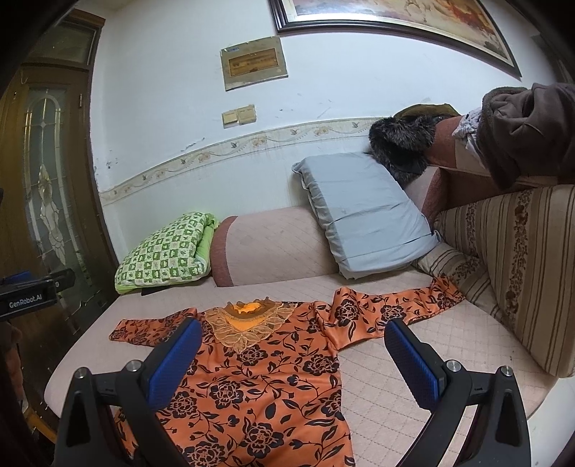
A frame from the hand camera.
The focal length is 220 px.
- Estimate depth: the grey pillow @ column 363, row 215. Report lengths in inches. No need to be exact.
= 27
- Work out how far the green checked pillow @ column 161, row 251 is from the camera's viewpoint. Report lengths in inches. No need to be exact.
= 31
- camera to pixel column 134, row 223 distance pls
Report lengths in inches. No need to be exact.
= 44
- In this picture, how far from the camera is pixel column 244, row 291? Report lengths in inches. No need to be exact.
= 30
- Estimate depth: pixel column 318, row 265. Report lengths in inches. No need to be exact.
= 31
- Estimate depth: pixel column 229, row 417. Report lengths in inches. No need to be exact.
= 12
